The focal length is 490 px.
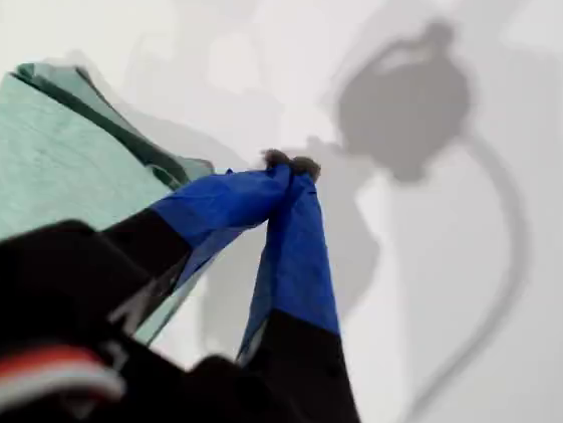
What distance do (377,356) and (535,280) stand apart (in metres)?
0.077

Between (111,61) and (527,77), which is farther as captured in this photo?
(111,61)

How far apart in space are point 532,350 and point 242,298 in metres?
0.137

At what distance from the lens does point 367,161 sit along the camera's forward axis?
228mm

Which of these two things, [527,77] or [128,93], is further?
[128,93]

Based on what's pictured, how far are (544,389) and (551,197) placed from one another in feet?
0.266

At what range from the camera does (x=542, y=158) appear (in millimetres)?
203

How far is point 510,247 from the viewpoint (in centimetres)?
21.4

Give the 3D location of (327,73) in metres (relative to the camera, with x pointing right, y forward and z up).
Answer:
(0.022, 0.229, 0.064)

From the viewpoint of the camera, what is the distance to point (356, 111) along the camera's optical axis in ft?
0.745

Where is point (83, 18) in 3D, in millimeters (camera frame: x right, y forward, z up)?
(-113, 281, 111)

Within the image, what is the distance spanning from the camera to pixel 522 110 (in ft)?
0.663

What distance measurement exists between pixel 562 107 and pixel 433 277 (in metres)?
0.088

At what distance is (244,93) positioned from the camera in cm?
24.6

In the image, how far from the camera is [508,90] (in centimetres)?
20.2

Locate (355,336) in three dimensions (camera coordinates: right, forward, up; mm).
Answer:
(35, 237, -59)

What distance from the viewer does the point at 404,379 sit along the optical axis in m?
0.230

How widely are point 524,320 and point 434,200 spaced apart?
0.063 metres

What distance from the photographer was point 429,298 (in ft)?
0.741
